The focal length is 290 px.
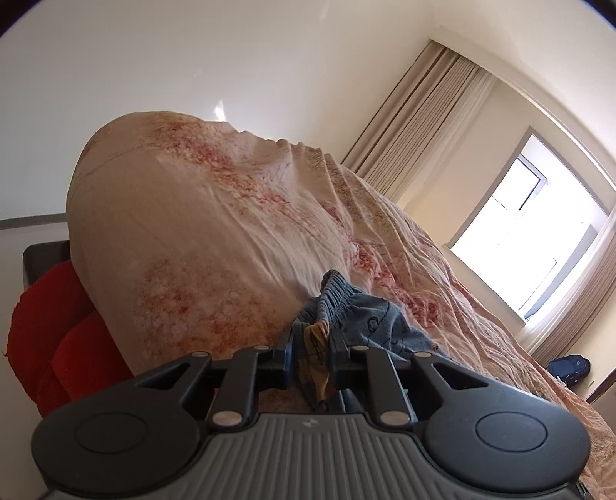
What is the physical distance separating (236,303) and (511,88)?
11.005ft

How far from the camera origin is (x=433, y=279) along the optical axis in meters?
0.44

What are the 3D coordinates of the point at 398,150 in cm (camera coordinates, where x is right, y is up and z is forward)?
(81.5, 110.8, 246.8)

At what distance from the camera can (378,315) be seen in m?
0.19

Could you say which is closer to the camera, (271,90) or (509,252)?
(271,90)

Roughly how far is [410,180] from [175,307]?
8.740ft

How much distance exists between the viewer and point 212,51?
875mm

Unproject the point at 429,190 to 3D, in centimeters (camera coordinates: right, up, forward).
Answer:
(114.4, 74.4, 255.1)

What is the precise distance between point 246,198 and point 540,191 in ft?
12.50

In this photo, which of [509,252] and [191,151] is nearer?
[191,151]

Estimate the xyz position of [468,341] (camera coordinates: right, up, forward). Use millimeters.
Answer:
(225, -107, 359)

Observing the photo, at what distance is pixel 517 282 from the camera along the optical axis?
2873 millimetres

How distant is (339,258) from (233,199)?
0.412 feet

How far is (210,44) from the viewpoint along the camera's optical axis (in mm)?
836

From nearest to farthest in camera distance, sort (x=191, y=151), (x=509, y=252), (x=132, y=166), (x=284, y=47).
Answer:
(x=132, y=166), (x=191, y=151), (x=284, y=47), (x=509, y=252)

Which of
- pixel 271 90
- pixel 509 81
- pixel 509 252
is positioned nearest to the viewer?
pixel 271 90

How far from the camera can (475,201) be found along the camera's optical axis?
7.878ft

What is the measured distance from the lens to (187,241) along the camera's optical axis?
0.540ft

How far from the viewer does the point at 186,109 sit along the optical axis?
3.360 ft

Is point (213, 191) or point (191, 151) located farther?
point (191, 151)

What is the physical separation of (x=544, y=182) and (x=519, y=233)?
0.77 meters

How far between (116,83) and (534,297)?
4144 millimetres

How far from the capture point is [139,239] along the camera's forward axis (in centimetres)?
15.4
